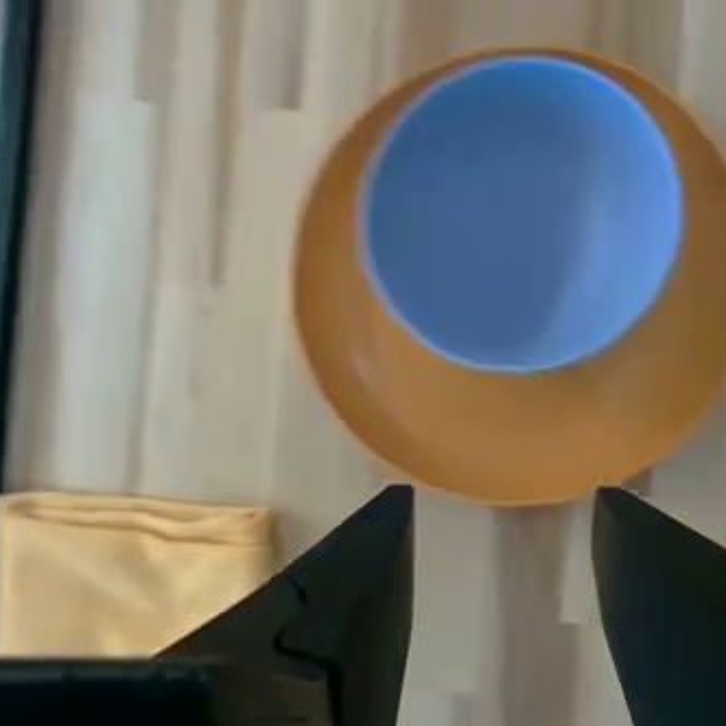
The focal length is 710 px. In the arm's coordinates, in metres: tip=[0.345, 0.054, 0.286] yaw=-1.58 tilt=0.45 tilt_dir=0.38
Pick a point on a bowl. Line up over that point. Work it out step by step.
Bowl: pixel (521, 189)
Where the gripper would land: (567, 467)
Error right in the picture ~ -0.021 m
Error up in the picture ~ 0.149 m
Picture right, in the arm's axes = (cos(yaw), sin(yaw)) = (cos(-1.58), sin(-1.58)) = (-0.009, -1.000)
Picture up, in the arm's axes = (-sin(yaw), cos(yaw)) = (1.000, -0.009)
Move = error right * picture right + error up * picture up = -0.021 * (-0.009, -1.000) + 0.149 * (1.000, -0.009) = (0.149, 0.020) m
New position = tip + move = (0.345, 0.054) + (0.149, 0.020) = (0.494, 0.074) m
Distance to move = sqrt(0.149**2 + 0.020**2) = 0.150 m
Already lined up (within 0.02 m)? 0.150 >= 0.02, so no
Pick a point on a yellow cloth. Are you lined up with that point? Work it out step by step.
Yellow cloth: pixel (119, 569)
Where the gripper would land: (567, 467)
Error right in the picture ~ -0.266 m
Error up in the picture ~ -0.060 m
Picture right, in the arm's axes = (cos(yaw), sin(yaw)) = (cos(-1.58), sin(-1.58)) = (-0.009, -1.000)
Picture up, in the arm's axes = (-sin(yaw), cos(yaw)) = (1.000, -0.009)
Move = error right * picture right + error up * picture up = -0.266 * (-0.009, -1.000) + (-0.060) * (1.000, -0.009) = (-0.058, 0.267) m
New position = tip + move = (0.345, 0.054) + (-0.058, 0.267) = (0.287, 0.321) m
Distance to move = sqrt((-0.058)**2 + 0.267**2) = 0.273 m
Lined up (within 0.02 m)? 0.273 >= 0.02, so no
